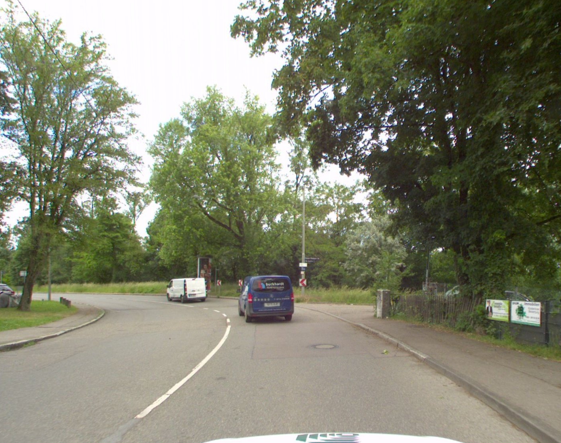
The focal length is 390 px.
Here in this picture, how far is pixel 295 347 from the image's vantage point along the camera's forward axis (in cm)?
865

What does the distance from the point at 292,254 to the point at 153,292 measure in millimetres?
18480

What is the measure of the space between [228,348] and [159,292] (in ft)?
128

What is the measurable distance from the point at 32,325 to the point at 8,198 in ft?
32.2

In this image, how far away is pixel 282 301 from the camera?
1446 cm

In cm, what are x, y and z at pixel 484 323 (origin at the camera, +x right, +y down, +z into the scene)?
(532, 257, 927)

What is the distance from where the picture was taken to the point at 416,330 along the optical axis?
9.85 meters

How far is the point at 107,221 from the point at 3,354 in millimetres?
53703

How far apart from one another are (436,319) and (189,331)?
816 cm

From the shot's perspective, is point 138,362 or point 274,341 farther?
point 274,341

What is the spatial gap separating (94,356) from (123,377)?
2.72 meters

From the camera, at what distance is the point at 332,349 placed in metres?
8.34

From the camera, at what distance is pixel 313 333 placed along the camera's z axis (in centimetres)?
1102

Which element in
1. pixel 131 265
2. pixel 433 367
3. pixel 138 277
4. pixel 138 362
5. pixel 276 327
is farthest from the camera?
pixel 138 277

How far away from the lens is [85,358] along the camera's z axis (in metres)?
8.44

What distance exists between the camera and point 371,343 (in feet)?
28.7

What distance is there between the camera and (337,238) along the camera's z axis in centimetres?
4374

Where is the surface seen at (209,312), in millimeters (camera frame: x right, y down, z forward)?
(-3916, 5047, 21675)

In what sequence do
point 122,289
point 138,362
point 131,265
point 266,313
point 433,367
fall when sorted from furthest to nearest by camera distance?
point 131,265
point 122,289
point 266,313
point 138,362
point 433,367

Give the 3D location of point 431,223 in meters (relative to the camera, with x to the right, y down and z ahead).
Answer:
(5.18, 0.06, 12.86)

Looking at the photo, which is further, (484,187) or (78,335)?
(78,335)

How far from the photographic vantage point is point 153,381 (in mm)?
6108

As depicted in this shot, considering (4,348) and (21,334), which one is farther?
(21,334)
